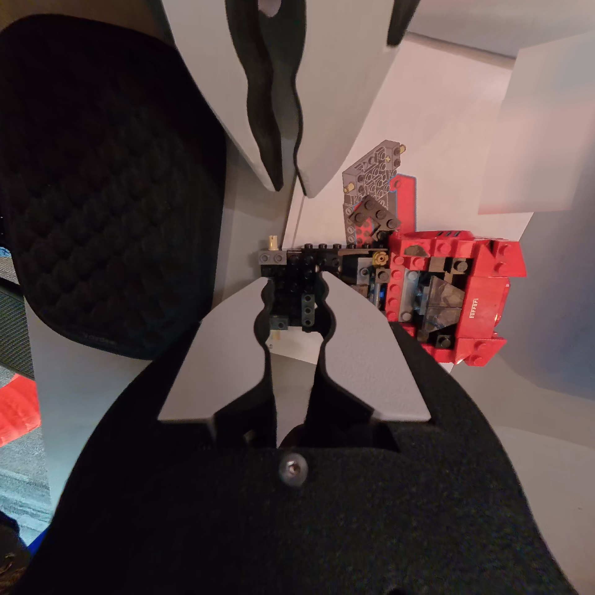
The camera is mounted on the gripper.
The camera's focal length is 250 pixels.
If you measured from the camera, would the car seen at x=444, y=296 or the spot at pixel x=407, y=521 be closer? Checking the car seen at x=444, y=296 against the spot at pixel x=407, y=521, the one with less depth is the spot at pixel x=407, y=521.
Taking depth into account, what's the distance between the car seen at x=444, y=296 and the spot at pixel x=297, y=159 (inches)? The straight-line distance between the car seen at x=444, y=296 and the spot at pixel x=297, y=159 is 3.6 inches.
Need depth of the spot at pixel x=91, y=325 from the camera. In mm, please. In camera coordinates, the spot at pixel x=91, y=325 has a depth of 165 millimetres.
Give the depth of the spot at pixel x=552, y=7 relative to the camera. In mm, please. In this image, the depth of the spot at pixel x=552, y=7 is roughly 100 millimetres.
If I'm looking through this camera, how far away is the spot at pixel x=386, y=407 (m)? The z-distance from the camera to the spot at pixel x=386, y=407 is 0.065 metres.
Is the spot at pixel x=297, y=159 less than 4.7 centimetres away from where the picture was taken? No
